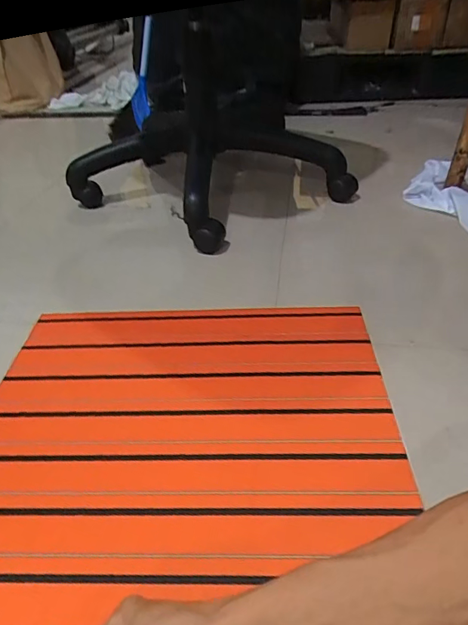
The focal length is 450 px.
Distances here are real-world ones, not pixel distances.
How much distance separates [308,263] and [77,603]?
0.741 m

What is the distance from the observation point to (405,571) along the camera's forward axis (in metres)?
0.282

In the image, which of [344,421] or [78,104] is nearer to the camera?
[344,421]

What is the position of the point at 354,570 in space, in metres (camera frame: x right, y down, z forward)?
(0.077, 0.165, 0.290)

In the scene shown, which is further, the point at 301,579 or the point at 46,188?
the point at 46,188

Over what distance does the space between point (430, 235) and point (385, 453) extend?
0.597m

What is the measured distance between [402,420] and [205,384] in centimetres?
23.4

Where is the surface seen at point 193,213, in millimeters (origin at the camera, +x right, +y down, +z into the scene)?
(-72, -174, 796)

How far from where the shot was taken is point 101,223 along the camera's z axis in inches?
40.20

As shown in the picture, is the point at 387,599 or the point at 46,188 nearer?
the point at 387,599

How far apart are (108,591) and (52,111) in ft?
5.827

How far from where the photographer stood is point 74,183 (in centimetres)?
96.8

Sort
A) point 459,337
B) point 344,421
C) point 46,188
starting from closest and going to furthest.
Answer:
point 344,421 → point 459,337 → point 46,188

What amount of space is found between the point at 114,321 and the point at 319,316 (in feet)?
1.002

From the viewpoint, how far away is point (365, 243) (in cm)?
96.4

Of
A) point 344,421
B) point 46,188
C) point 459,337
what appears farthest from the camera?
point 46,188

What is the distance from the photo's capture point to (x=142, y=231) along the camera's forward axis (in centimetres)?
101.0

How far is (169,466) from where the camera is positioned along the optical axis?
1.547 ft

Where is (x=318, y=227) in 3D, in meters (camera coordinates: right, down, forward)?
(0.177, -0.177, 0.949)

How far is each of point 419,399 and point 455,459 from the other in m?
0.083

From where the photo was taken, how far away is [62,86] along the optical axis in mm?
1700

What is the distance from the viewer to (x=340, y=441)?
49.7cm

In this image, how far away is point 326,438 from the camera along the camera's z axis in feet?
1.645
